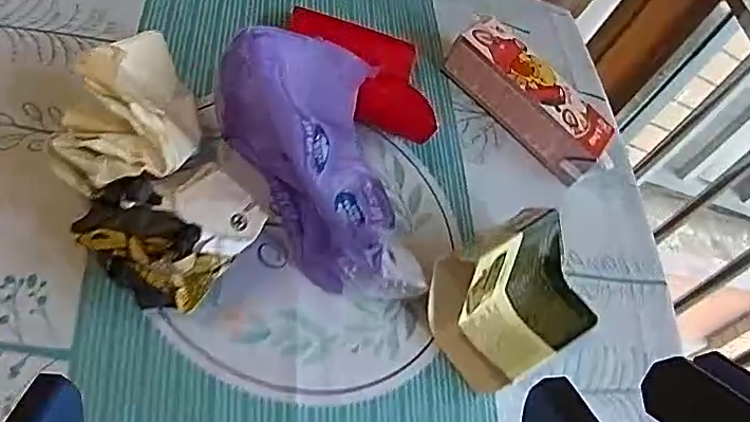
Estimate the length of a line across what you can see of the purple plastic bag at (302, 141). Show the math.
Real size: about 14.1 cm
Edge pixels: (285, 31), (325, 289)
Size in the image = sqrt((325 - 285)^2 + (289 - 31)^2) = 261 px
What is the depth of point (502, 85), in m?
0.463
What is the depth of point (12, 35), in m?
0.388
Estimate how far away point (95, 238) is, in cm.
29.4
